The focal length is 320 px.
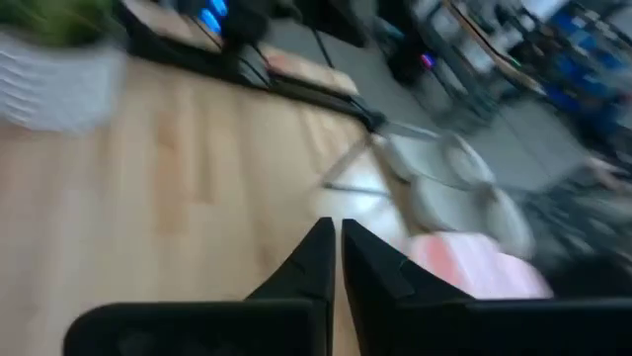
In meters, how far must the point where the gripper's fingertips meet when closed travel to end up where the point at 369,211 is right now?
0.535

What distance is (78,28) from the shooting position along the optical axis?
33.4 centimetres

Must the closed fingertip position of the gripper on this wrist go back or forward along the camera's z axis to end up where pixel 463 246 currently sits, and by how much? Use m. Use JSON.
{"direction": "forward", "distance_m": 0.245}

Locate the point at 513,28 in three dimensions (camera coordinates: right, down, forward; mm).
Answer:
(1933, -1428, 3101)

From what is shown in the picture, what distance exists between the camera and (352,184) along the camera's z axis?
0.654m

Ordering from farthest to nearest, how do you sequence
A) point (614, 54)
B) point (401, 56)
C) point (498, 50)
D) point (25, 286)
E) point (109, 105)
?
point (614, 54) → point (401, 56) → point (498, 50) → point (109, 105) → point (25, 286)

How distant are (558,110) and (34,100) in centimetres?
573.3

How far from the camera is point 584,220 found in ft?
8.003

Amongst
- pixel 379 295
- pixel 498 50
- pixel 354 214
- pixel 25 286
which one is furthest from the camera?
pixel 498 50

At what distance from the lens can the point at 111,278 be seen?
337 mm

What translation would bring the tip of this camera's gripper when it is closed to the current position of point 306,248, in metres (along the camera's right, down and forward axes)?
(-0.012, 0.000, -0.028)

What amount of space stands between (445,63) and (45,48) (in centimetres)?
369.3

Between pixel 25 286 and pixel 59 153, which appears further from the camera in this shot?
pixel 59 153

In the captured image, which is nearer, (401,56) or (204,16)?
(204,16)

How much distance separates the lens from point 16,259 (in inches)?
12.03

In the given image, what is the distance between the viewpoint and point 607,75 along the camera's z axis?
4.165 m

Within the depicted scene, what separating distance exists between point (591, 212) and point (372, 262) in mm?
3234

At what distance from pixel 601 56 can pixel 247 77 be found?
534.9cm

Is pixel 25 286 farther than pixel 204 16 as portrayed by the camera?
No

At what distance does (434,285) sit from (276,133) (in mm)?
577

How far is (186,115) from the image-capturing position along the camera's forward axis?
53.2 centimetres

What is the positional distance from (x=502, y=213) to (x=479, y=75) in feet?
10.767

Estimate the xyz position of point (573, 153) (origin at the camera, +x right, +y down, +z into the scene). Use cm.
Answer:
(352.1, -29.2, 433.4)

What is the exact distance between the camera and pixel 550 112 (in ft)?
15.234

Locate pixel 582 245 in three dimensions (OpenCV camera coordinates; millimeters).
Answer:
(2080, 546, 2475)

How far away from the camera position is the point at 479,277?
1.083 feet

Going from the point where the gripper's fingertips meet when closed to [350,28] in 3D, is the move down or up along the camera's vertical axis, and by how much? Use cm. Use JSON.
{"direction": "up", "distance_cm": 16.9}
